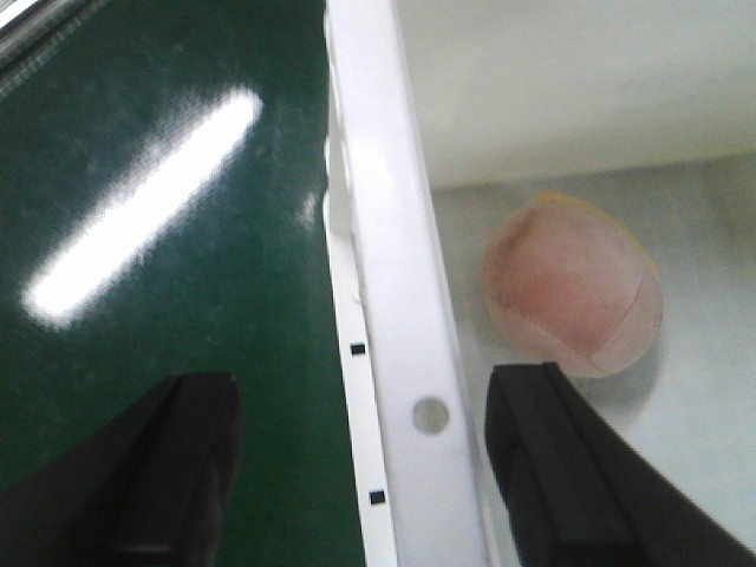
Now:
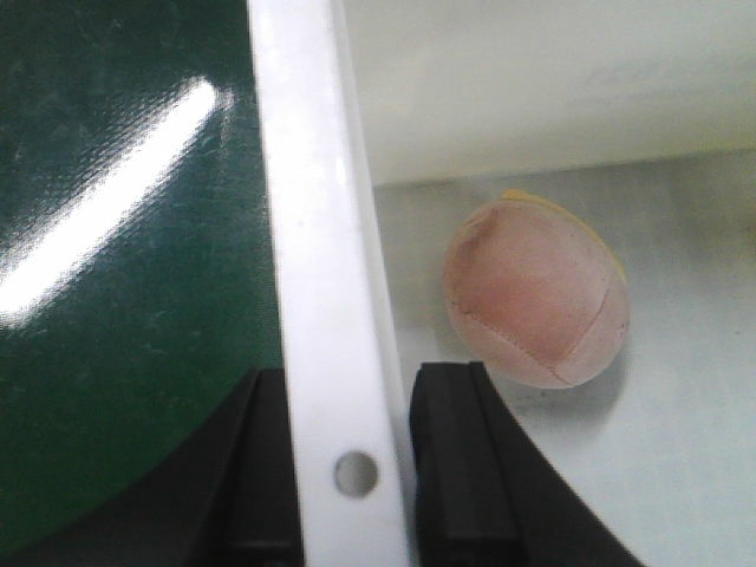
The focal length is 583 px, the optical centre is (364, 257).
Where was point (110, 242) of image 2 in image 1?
[172, 243]
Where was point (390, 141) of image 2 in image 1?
[430, 148]
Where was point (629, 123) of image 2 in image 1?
[654, 130]
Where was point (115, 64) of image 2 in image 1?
[177, 84]
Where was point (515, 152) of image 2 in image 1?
[546, 159]
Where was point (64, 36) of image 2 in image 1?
[131, 59]
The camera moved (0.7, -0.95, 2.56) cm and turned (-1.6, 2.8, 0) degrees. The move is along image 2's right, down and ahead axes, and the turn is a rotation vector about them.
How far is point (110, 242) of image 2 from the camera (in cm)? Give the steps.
Same point in image 1: (172, 243)
Lens distortion: small
Without the rotation = (172, 243) rotated by (1.6, -2.8, 0) degrees = (140, 226)
Disparity in x = 140 − 110 = 30 px
Pixels from centre = 140 − 364 = -224 px
Depth = (focal length × move right − pixels from centre × move ahead) / disparity = (583 × 0.7 − (-224) × 2.56) / 30 = (408.1 − (-573.44)) / 30 = 981.54 / 30 = 32.7 cm
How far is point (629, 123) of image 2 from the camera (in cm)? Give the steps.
Same point in image 1: (654, 130)
Lens distortion: small
Without the rotation = (654, 130) rotated by (1.6, -2.8, 0) degrees = (621, 116)
Disparity in x = 621 − 629 = -8 px, too small to triangulate
Estimated depth ≈ 29.4 cm
